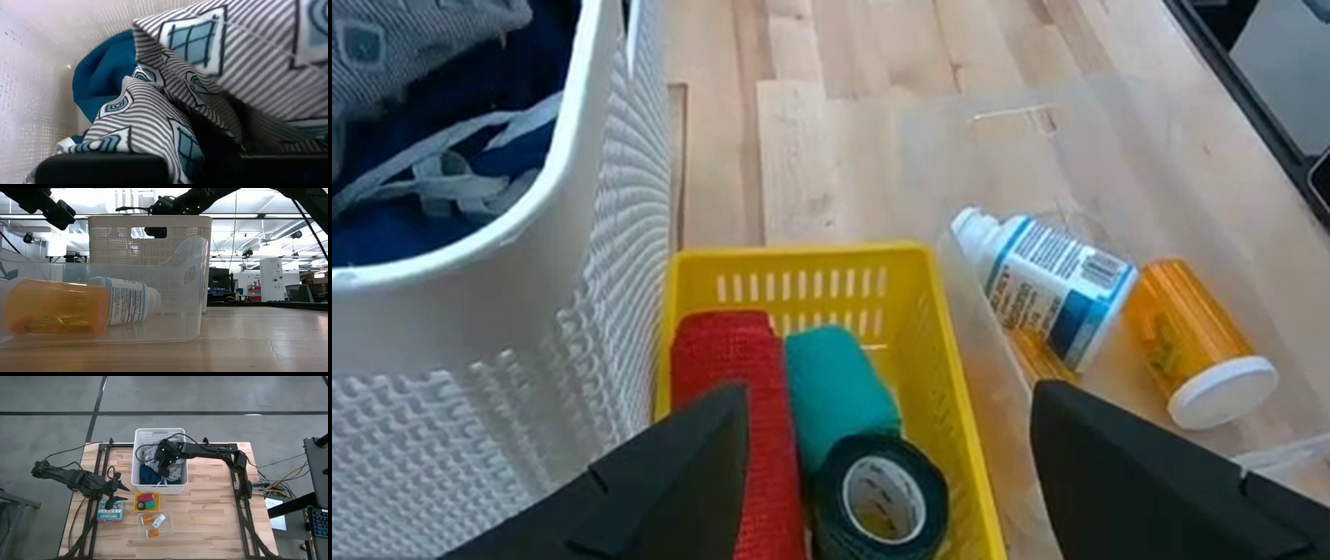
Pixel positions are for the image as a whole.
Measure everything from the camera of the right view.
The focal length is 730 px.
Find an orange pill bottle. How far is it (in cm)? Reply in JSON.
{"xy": [1193, 344], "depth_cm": 33.0}
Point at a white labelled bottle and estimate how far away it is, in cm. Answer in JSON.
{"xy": [1052, 286], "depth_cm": 32.5}
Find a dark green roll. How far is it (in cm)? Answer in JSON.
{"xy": [875, 515], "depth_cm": 26.3}
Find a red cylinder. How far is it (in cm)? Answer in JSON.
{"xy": [772, 510], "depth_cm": 25.4}
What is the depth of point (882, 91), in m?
0.498
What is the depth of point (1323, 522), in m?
0.063
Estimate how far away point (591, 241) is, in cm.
13.1
